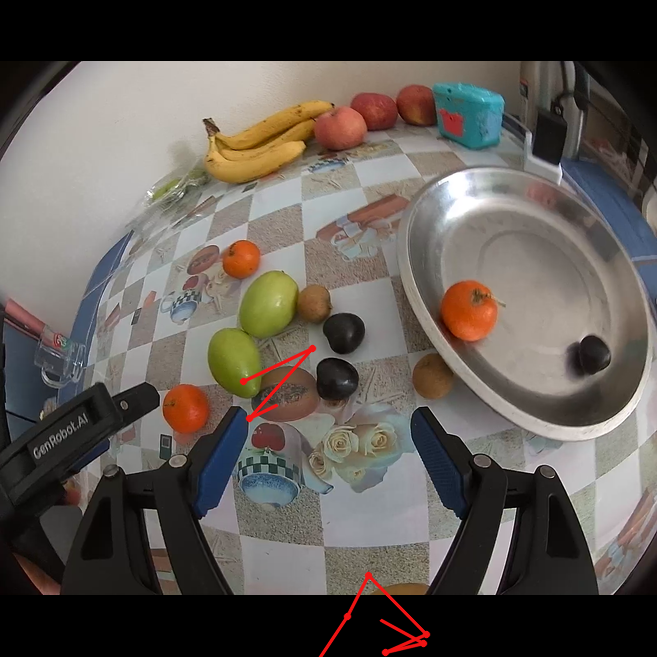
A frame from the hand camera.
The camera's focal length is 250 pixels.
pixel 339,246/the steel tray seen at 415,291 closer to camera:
The steel tray seen at 415,291
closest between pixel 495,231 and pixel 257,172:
Pixel 495,231
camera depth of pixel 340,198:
22 centimetres
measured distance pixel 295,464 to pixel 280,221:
22 centimetres
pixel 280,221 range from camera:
24 centimetres
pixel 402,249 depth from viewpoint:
15 centimetres
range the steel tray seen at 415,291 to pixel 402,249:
3 centimetres
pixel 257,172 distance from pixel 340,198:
16 centimetres
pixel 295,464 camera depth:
15 centimetres
